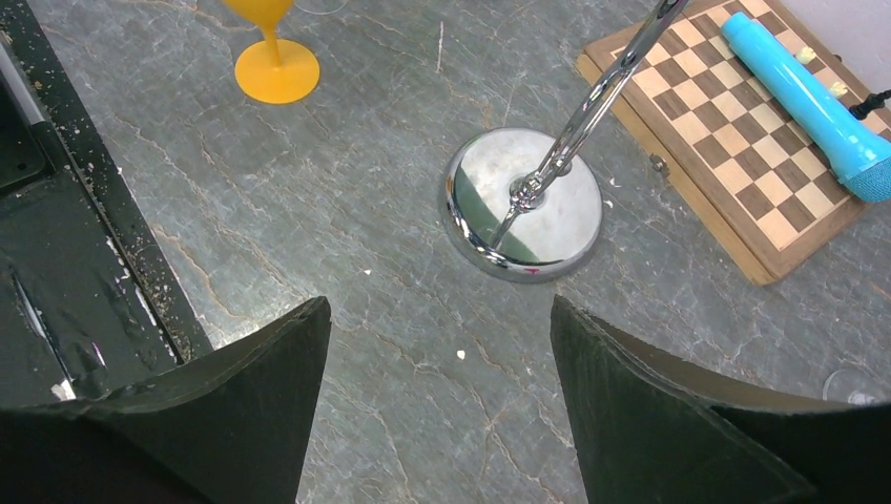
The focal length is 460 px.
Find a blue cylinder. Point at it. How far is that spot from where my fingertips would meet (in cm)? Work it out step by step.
Where the fingertips would meet: at (439, 305), depth ≈ 14.9 cm
Blue cylinder: at (855, 147), depth ≈ 42.2 cm
Forward = object depth - fingertip depth = 42.2 - 14.9 = 27.3 cm
Right of the fingertips ≈ 38.8 cm
Down from the fingertips ≈ -11.7 cm
Total distance = √(forward² + right² + down²) = √(27.3² + 38.8² + (-11.7)²) = 48.9 cm
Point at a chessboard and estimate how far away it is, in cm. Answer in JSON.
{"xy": [709, 125], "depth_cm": 44.9}
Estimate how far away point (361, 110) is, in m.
0.42
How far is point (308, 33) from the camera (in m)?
0.44
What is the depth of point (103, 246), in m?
0.34
